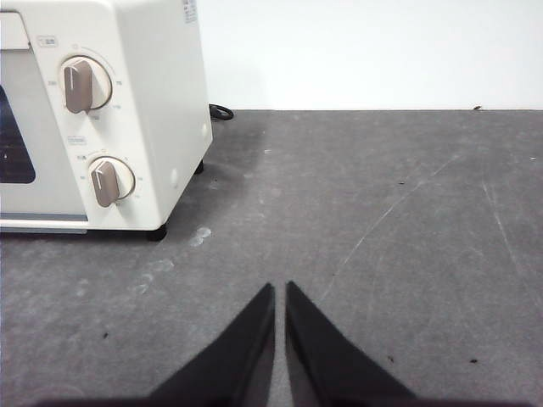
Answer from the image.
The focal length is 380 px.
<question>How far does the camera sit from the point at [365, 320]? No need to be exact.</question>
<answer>around 28cm</answer>
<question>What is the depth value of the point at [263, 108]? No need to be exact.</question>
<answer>around 70cm</answer>
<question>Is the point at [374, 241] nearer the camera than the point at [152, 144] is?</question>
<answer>no</answer>
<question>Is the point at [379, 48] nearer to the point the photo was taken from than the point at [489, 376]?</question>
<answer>no</answer>
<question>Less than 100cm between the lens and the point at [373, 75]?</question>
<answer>yes</answer>
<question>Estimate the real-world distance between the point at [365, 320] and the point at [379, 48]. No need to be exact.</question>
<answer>around 51cm</answer>
